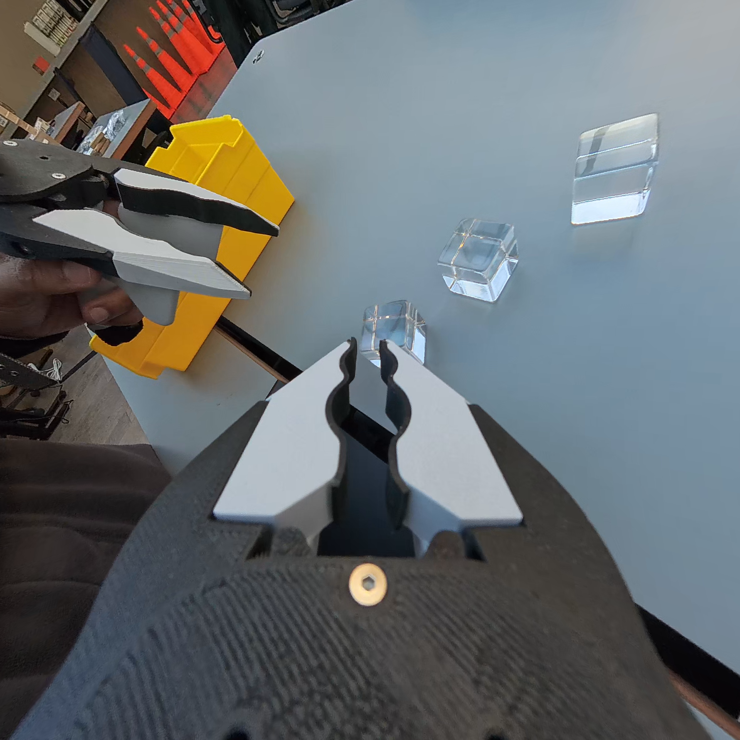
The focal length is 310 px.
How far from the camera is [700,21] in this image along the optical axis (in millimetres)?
220

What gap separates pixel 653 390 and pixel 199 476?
0.211 metres

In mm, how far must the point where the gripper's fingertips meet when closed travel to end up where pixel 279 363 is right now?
201

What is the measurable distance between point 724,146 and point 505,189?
0.403ft

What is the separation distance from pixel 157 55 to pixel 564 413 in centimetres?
647.5

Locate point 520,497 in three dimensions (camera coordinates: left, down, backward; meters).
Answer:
(-0.033, 0.028, -0.068)

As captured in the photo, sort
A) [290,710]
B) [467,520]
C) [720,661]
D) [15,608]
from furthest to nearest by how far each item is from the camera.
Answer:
[15,608] > [720,661] > [467,520] > [290,710]

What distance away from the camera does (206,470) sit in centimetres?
7.3

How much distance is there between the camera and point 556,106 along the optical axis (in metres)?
0.256

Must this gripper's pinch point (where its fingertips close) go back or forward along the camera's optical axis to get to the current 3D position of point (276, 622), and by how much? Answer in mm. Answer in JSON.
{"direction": "back", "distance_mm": 107}

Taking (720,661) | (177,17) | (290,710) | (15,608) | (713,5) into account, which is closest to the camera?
(290,710)

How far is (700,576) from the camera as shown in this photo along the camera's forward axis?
0.134 m

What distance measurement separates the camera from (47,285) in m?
0.173

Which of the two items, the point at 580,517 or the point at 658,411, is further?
the point at 658,411

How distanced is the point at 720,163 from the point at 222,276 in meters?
0.298

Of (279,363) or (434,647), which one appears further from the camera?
(279,363)

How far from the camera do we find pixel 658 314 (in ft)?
0.570

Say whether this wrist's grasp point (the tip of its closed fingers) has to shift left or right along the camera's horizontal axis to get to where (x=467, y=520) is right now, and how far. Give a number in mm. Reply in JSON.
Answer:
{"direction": "right", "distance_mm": 20}

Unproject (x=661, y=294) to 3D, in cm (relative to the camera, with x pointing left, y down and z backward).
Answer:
(-16.6, -4.3, -17.6)

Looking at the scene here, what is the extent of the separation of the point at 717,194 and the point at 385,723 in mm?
284

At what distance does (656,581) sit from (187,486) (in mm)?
197

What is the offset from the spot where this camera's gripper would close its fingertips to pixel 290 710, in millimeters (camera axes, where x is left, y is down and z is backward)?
(10, 56, 114)

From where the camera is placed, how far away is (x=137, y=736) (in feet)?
0.120

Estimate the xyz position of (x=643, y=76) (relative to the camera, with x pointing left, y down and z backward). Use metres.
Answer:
(-0.200, -0.215, -0.227)

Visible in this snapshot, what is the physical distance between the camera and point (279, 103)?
0.543 metres

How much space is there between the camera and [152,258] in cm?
15.9

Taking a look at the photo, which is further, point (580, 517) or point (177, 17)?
point (177, 17)
